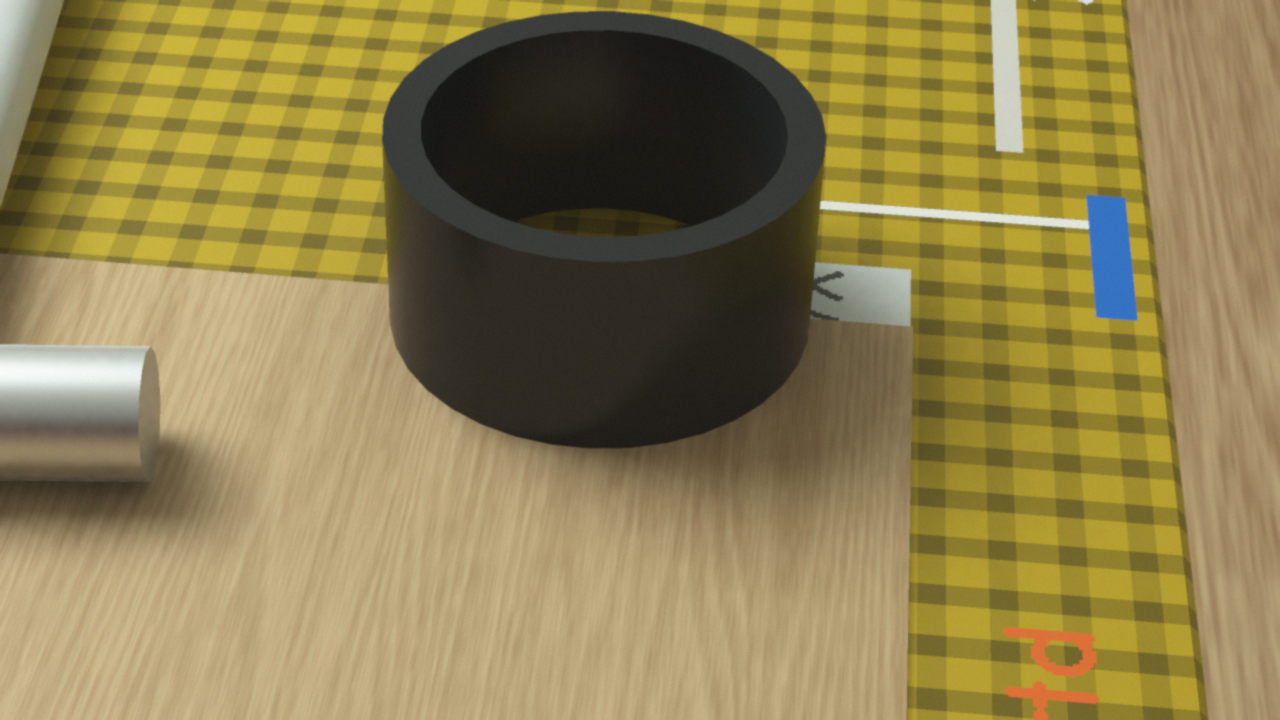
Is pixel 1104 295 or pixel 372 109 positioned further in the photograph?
pixel 372 109

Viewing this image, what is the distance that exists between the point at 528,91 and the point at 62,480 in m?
0.135

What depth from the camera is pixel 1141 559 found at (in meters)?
0.502

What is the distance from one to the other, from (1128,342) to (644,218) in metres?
0.113

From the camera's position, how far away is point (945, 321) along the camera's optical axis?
55.9 cm

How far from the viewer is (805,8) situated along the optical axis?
659 mm

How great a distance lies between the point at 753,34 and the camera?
64.9 centimetres

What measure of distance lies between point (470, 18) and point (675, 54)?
10.9 centimetres

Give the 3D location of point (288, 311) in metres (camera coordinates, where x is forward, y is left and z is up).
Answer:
(0.554, 0.076, 0.011)

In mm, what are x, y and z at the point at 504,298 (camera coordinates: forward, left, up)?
(503, 27, 12)

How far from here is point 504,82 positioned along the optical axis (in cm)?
55.7

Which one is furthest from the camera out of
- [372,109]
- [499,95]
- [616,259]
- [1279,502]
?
[1279,502]

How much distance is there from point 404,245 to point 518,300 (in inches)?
1.25

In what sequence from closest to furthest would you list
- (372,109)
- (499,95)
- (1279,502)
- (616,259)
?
(616,259) < (499,95) < (372,109) < (1279,502)

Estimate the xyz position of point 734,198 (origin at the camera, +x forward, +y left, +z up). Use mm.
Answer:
(568, -21, 36)

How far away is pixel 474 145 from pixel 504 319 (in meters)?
0.068

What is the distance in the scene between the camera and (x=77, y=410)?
19.39 inches

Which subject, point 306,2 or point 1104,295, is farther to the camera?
point 306,2

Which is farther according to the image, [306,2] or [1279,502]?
[1279,502]

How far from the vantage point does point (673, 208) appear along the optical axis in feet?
1.910

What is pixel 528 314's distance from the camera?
19.80 inches

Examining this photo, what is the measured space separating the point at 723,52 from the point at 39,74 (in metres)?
0.169

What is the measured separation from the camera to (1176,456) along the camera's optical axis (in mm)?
529
